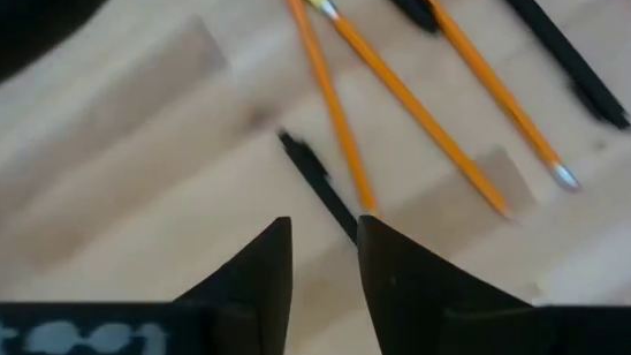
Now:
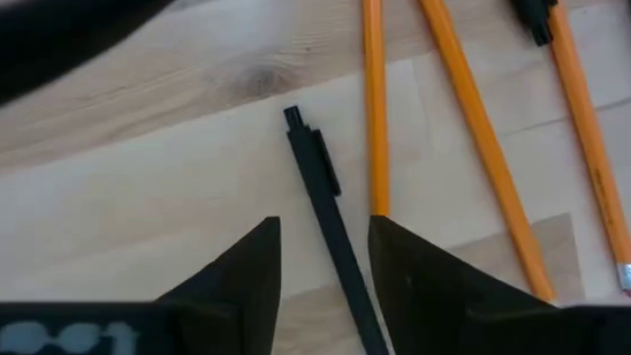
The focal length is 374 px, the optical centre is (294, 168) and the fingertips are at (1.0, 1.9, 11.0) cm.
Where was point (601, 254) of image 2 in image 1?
[538, 168]
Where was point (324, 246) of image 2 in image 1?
[330, 215]
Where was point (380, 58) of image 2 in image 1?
[329, 82]
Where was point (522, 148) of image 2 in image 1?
[447, 106]
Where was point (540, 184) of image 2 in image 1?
[472, 130]
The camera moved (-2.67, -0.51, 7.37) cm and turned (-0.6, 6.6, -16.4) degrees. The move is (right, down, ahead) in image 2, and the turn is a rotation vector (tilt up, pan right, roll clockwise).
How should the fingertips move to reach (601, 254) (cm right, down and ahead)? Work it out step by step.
Match in image 1: (538, 168)
Lens distortion: small
With the camera's turn undone = (538, 168) rotated by (0.6, -6.6, 16.4) degrees = (472, 223)
Disparity in x = 472 - 601 = -129 px
Pixels from centre = 472 - 294 = 178 px
Depth = (focal length * move right - pixels from centre * move ahead) / disparity = (374 * (-2.67) - 178 * 7.37) / (-129) = (-998.58 - 1311.86) / (-129) = -2310.44 / (-129) = 17.9 cm
Right of the camera: about 14.9 cm
Down from the camera: about 4.2 cm
From the fingertips = (right, down, depth) - fingertips = (14.9, 4.2, 17.9) - (1.0, 1.9, 11.0) = (13.9, 2.3, 6.9) cm
Is that point where the fingertips would close? no
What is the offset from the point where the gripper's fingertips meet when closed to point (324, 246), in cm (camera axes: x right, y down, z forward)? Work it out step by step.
Match in image 1: (330, 215)
Lens distortion: small
With the camera's turn undone = (330, 215) rotated by (0.6, -6.6, 16.4) degrees = (273, 213)
Disparity in x = 273 - 324 = -51 px
Pixels from centre = 273 - 294 = -21 px
Depth = (focal length * move right - pixels from centre * move ahead) / disparity = (374 * (-2.67) - (-21) * 7.37) / (-51) = (-998.58 - (-154.77)) / (-51) = -843.81 / (-51) = 16.5 cm
Right of the camera = (x - centre x) * depth / focal length = (324 - 294) * 16.5 / 374 = 1.3 cm
Down from the camera = (y - centre y) * depth / focal length = (246 - 168) * 16.5 / 374 = 3.4 cm
From the fingertips = (right, down, depth) - fingertips = (1.3, 3.4, 16.5) - (1.0, 1.9, 11.0) = (0.3, 1.5, 5.5) cm
Is that point where the fingertips would close? no
